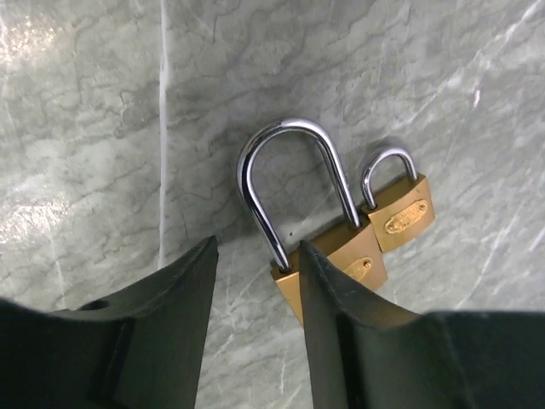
**Say the depth of the spot at pixel x=411, y=331.
a: 3.3 cm
b: 1.6 cm**
a

**I'd like the distance from the camera to the spot at pixel x=249, y=210.
a: 21.9 cm
b: 15.0 cm
c: 32.0 cm**
b

**The spot at pixel x=28, y=91 is less than 23 cm from camera, true?
a: Yes
b: No**
a

**What depth would a depth sensor at the camera report for the spot at pixel x=432, y=43?
a: 14.9 cm
b: 7.7 cm**
a

**i need the depth for the spot at pixel x=424, y=254
a: 42.4 cm
b: 30.1 cm
c: 21.4 cm**
c

